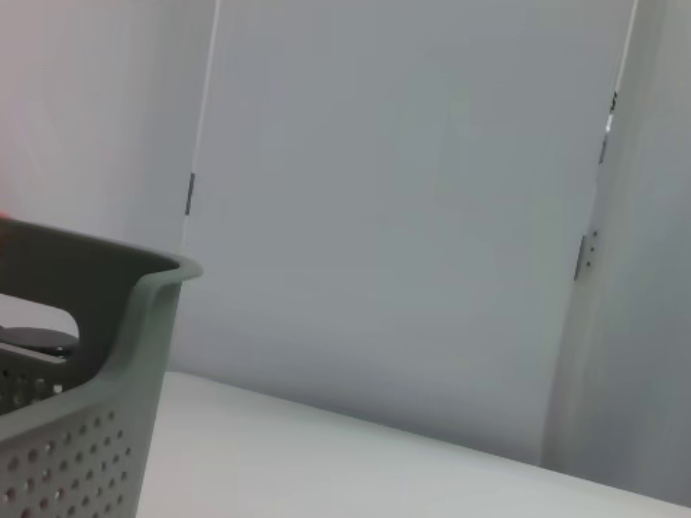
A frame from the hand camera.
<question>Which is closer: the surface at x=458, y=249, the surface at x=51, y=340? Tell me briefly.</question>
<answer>The surface at x=51, y=340, it seems.</answer>
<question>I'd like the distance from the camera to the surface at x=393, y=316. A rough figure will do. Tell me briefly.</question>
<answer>It's roughly 86 centimetres from the lens.</answer>
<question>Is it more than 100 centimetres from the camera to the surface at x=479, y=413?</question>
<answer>no</answer>
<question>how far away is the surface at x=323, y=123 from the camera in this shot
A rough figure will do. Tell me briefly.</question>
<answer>Roughly 86 centimetres from the viewpoint.</answer>
